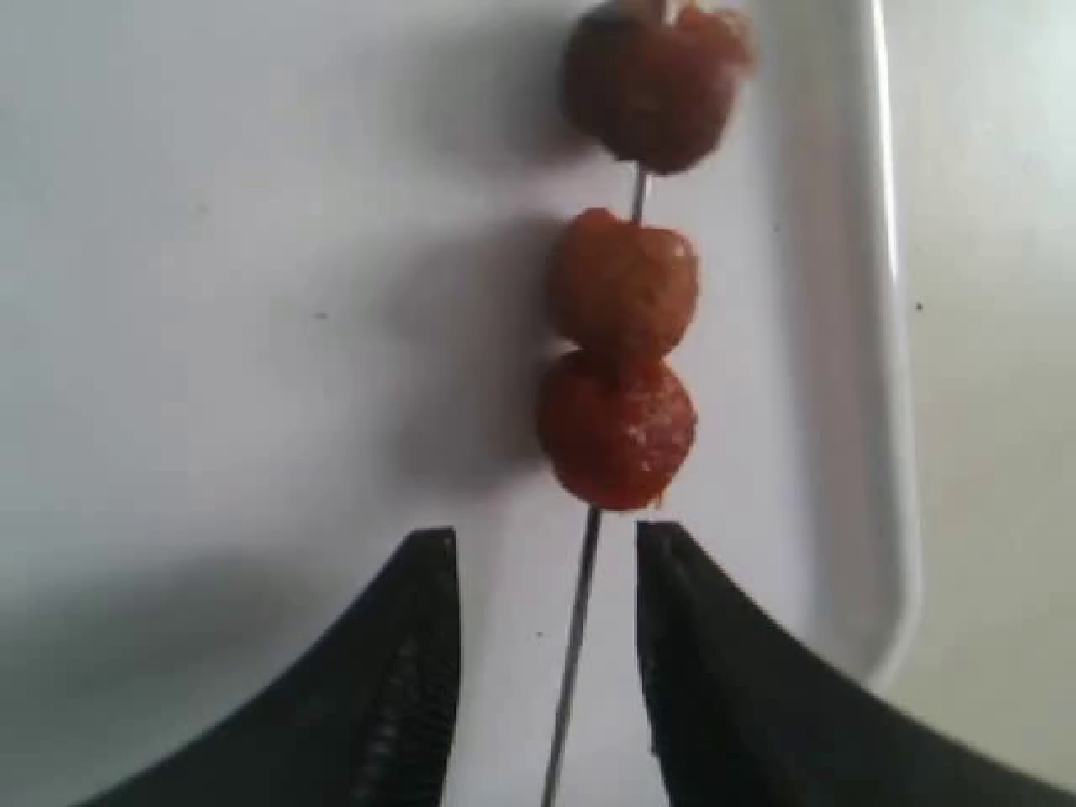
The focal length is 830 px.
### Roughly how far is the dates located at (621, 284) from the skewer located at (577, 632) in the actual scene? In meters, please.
About 0.071 m

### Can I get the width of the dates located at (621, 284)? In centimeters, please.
About 2.3 cm

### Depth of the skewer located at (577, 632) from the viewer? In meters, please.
About 0.155 m

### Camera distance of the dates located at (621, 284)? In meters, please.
About 0.120 m

